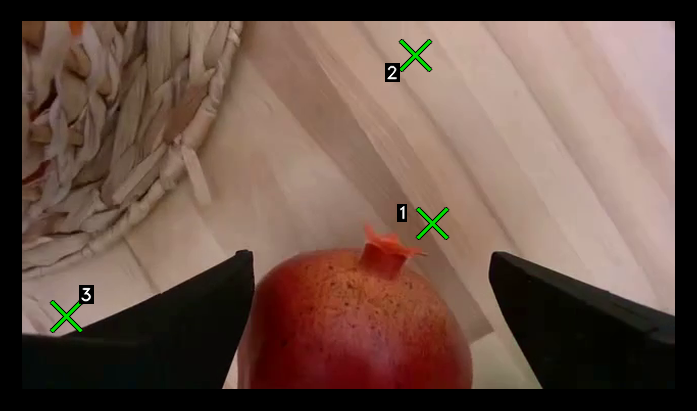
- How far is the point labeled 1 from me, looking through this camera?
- 148mm.
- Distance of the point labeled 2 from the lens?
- 141mm.
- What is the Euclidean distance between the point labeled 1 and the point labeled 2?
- 74mm.
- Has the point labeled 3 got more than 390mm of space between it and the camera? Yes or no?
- No.
